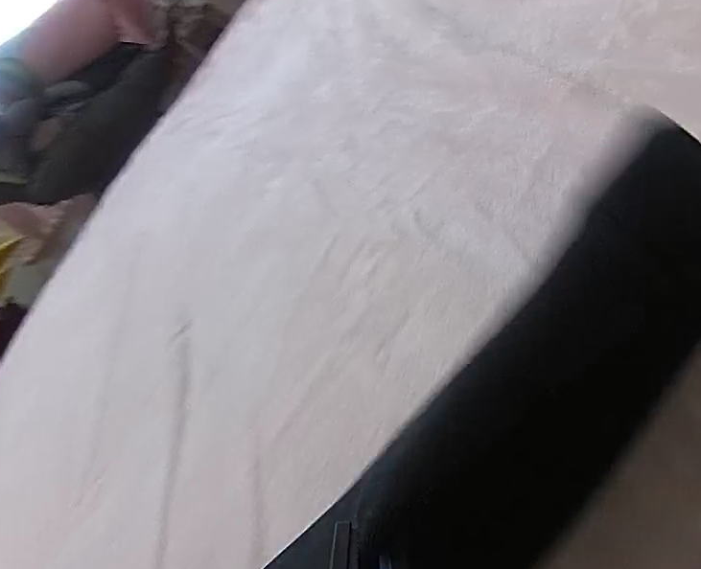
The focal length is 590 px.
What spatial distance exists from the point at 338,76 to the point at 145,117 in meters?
0.982

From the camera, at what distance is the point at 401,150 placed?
0.345 meters

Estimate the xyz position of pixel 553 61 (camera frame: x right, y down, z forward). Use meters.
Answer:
(0.105, -0.122, 0.287)

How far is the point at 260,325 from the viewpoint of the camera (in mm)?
352

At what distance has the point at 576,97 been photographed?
0.851ft

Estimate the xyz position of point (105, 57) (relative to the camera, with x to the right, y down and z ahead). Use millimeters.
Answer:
(-617, -601, 1347)

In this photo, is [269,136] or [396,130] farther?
[269,136]

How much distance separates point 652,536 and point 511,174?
0.174m

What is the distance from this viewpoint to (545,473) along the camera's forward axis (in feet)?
0.454

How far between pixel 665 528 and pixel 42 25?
1.599 meters

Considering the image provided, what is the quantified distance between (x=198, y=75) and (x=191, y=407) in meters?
0.766

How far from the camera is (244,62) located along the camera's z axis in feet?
2.529

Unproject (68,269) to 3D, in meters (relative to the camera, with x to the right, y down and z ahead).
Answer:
(-0.471, -0.040, 0.916)

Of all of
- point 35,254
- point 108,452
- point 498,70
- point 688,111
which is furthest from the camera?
point 35,254

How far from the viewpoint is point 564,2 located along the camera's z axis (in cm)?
31.0

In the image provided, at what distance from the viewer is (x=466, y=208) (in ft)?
0.897

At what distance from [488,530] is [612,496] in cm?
4.4

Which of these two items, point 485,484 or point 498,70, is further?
point 498,70

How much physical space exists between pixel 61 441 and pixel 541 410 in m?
0.526

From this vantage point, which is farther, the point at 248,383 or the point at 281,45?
the point at 281,45

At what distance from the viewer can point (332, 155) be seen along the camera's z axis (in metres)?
0.409

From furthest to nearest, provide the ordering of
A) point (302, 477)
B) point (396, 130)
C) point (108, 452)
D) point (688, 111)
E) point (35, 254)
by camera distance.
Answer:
point (35, 254), point (108, 452), point (396, 130), point (302, 477), point (688, 111)

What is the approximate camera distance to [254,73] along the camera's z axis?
2.278 ft
